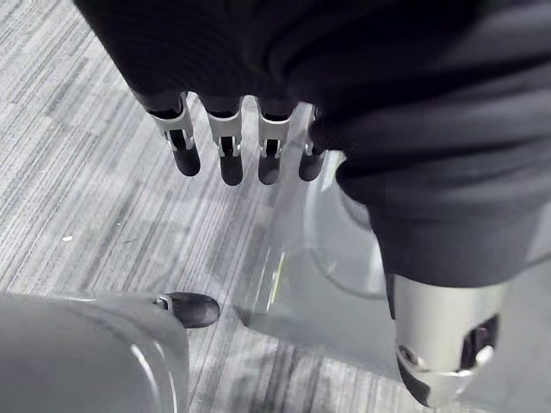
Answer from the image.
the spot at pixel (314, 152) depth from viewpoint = 0.140 meters
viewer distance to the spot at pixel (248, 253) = 0.582 meters
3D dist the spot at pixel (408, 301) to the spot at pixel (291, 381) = 0.558 meters
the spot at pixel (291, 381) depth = 0.528 meters
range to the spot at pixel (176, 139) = 0.151 meters
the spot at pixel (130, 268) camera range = 0.513 meters
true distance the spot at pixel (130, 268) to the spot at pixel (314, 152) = 0.510 meters
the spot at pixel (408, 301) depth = 0.068 meters
